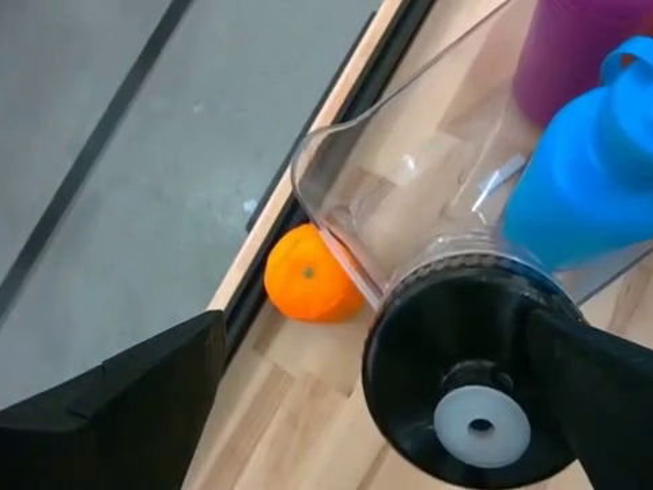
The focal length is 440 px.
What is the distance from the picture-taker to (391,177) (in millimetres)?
353

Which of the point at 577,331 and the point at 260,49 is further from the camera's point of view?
the point at 260,49

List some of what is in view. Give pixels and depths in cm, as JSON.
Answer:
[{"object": "orange", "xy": [309, 274], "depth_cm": 29.8}]

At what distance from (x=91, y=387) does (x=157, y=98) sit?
162.0 cm

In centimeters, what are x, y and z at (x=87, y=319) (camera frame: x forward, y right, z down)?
(142.8, -76.7, 23.9)

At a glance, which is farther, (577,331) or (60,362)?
(60,362)

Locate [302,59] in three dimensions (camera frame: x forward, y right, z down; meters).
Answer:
(1.381, -0.073, -0.580)

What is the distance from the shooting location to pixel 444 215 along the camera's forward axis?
337 millimetres

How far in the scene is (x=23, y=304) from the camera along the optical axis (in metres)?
1.515

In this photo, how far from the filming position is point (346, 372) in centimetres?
33.3

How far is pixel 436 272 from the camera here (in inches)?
4.65

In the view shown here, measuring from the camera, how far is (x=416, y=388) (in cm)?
11.3

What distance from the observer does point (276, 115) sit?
137.0 centimetres

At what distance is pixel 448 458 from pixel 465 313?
3.7 cm

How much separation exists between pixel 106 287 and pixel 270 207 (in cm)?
125.6

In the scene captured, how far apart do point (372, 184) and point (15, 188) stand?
1727 mm

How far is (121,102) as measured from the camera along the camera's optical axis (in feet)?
5.068

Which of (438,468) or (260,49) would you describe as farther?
(260,49)
